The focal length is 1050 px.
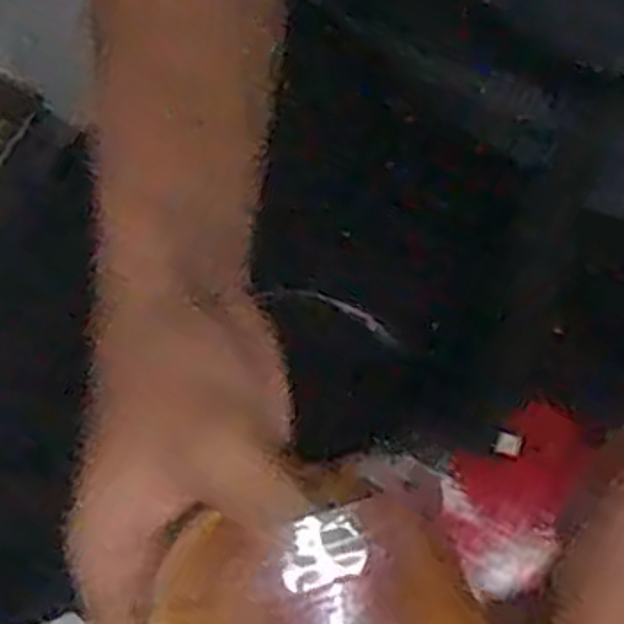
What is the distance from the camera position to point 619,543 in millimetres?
289

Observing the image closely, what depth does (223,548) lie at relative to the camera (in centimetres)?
27.5

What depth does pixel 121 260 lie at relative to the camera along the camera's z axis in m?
0.321

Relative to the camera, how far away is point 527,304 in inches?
16.11

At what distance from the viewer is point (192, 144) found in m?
0.349

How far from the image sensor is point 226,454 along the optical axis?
27.6 centimetres

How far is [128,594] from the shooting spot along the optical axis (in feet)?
0.920

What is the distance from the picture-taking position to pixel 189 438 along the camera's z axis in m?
0.276
